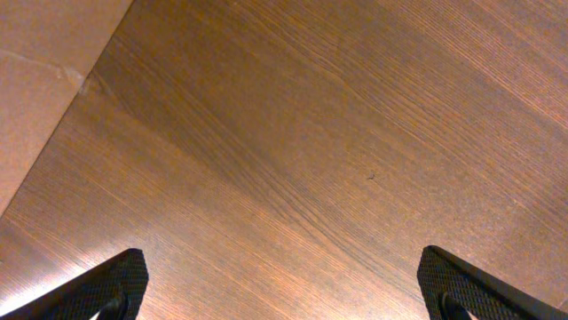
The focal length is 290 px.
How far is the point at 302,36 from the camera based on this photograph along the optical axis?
340 mm

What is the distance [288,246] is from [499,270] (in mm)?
256

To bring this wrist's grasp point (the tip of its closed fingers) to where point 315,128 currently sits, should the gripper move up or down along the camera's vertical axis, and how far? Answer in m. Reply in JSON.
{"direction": "up", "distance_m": 0.072}

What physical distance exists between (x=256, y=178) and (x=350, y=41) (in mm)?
196

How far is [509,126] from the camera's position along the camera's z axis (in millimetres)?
337

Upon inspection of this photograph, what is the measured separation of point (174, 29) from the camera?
1.132ft

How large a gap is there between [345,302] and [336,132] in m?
0.209

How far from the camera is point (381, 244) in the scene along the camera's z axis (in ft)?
1.143

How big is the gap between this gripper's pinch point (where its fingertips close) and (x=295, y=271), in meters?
0.277

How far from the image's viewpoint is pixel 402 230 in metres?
0.347

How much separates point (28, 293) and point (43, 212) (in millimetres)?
108

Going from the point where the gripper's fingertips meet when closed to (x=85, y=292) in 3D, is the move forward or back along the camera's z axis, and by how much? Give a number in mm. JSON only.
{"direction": "back", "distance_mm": 28}

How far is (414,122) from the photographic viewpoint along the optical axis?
0.341m

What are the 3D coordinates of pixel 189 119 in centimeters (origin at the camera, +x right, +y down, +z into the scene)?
(-11.7, -5.0, 34.9)

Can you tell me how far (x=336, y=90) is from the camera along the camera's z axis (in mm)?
342

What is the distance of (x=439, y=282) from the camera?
0.084 meters

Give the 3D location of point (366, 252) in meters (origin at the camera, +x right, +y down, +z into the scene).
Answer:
(0.099, 0.112, 0.349)

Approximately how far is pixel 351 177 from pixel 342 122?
0.219 ft

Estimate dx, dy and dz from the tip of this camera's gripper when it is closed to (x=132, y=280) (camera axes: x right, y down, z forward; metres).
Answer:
(-0.046, 0.003, -0.008)

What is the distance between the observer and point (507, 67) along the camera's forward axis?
0.334 meters

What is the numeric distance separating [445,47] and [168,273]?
1.421 ft

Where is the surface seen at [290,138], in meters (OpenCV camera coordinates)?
(0.006, -0.027, 0.346)
